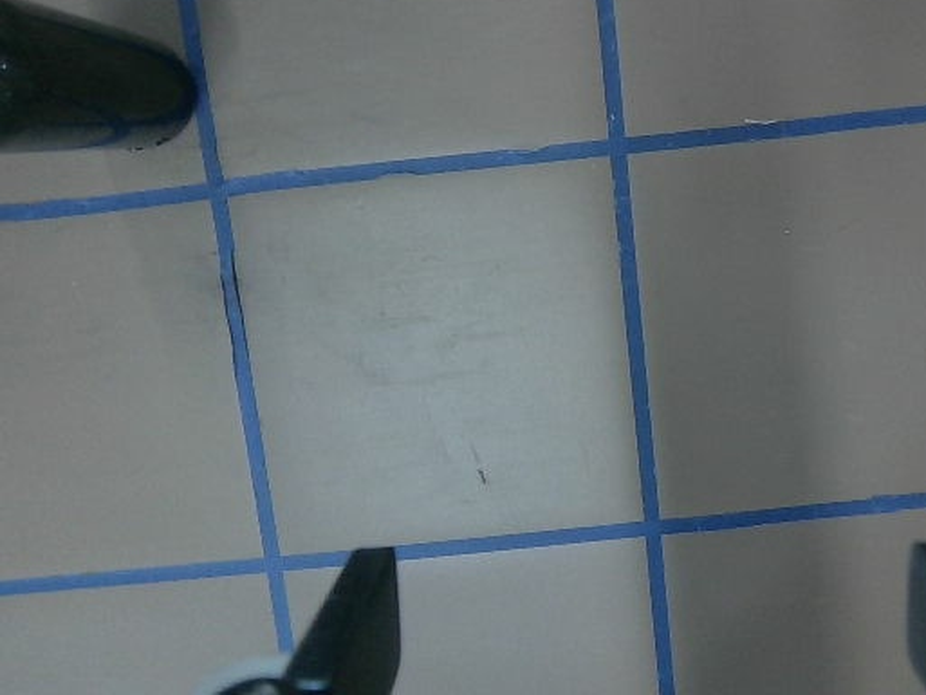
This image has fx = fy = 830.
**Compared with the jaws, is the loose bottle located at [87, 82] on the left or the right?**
Left.

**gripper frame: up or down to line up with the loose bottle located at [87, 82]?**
Up.

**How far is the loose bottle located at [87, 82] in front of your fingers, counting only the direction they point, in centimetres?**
Roughly 24.1 centimetres.

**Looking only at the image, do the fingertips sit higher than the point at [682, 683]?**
Yes.

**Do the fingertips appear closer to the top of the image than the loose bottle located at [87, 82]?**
No.

